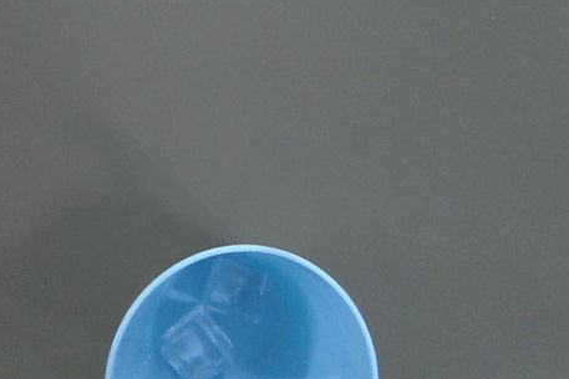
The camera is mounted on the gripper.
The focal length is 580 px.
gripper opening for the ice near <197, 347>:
2.4 cm.
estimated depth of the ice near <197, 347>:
23.3 cm.
